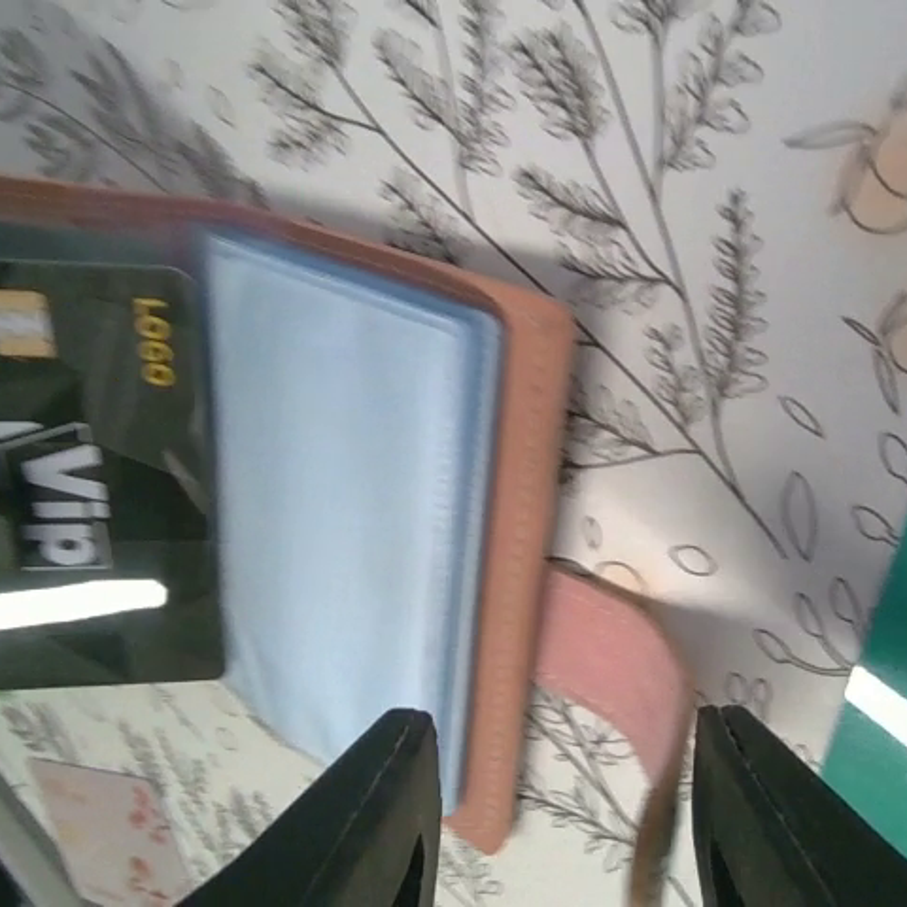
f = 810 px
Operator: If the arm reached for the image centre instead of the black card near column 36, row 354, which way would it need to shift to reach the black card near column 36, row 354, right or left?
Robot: left
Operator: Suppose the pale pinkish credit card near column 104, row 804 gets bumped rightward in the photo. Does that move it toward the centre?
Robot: yes
